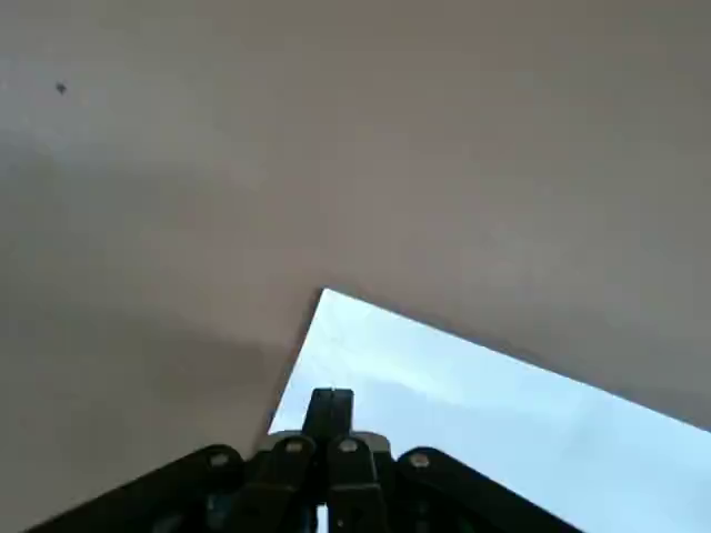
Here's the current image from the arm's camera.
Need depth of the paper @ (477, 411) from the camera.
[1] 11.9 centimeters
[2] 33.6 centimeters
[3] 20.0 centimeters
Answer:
3
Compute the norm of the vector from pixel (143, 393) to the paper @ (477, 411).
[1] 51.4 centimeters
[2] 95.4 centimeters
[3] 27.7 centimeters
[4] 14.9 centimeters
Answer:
4
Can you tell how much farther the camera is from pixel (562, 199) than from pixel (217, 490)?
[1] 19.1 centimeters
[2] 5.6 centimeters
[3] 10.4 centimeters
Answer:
3
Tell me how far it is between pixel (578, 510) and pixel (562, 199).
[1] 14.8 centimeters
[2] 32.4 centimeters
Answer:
1
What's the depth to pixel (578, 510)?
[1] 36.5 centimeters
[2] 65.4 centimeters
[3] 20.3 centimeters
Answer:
3
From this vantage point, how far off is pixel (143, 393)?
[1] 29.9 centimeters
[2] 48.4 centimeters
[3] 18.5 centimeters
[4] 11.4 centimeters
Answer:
3
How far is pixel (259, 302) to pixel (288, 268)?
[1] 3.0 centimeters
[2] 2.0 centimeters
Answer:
2
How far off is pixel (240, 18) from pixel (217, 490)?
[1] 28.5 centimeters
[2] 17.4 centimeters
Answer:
2
